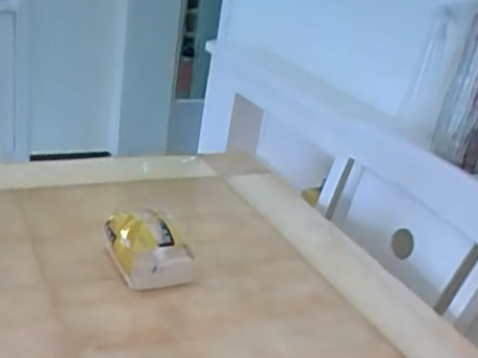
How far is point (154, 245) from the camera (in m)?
0.878
